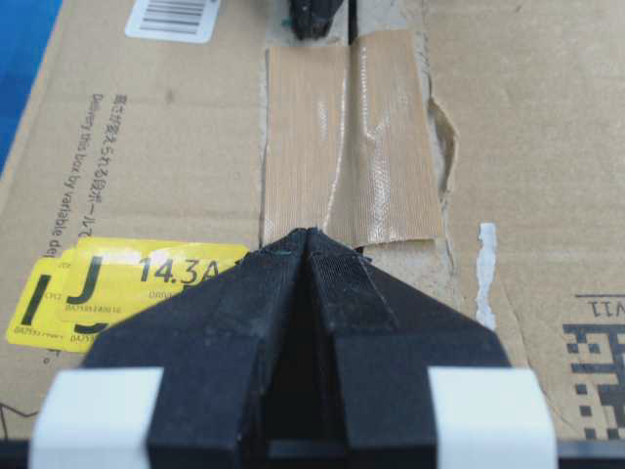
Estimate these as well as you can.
Need to know the nearer one: the surface at (145, 201) or the surface at (23, 389). Return JSON.
=> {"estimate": "surface at (23, 389)"}
How far is the surface at (44, 290) from where the picture was taken? (Unit: inches) Return JSON.
=> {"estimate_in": 5.9}
What distance separates the surface at (18, 375) from the camera? (Unit: inches) Return JSON.
=> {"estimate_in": 5.5}
Camera-to-surface at (83, 307) range? (Unit: inches) Return JSON.
=> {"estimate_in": 5.8}
